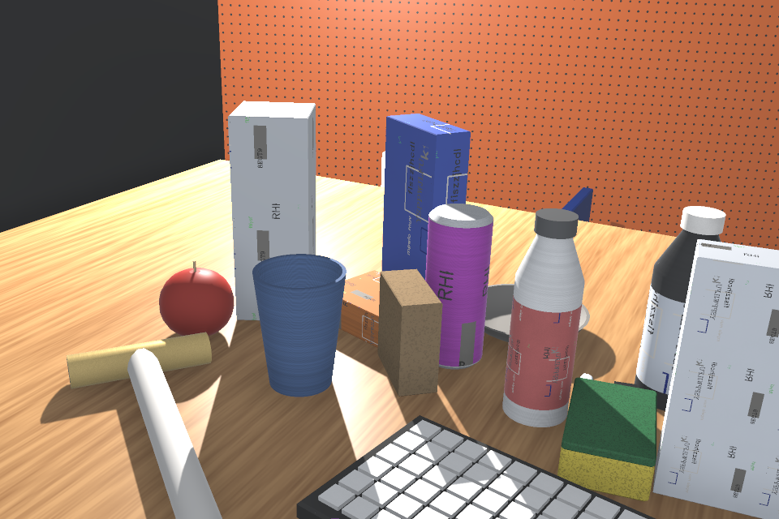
Camera distance of the box near x=419, y=184 (mm)? Just the number.

739

Which has the larger depth value, the point at x=359, y=113 or the sponge near x=610, y=439?

point at x=359, y=113

How long would a straight line from the point at x=83, y=315 to the bottle near x=544, y=323 be (mm)? Just the number.

441

Of the cup near x=299, y=319 and the point at x=687, y=376, which one is farther from the camera?

cup near x=299, y=319

Give me the direct distance from the point at x=359, y=113 to the cup near x=299, y=319. Answer in mm. Just the number.

2335

Quick sanity check: the bottle near x=544, y=323 more than 1000mm out from the camera?

no

Ranking the point at x=83, y=315 and the point at x=626, y=391 by distance from the camera, which comes out farther?

point at x=83, y=315

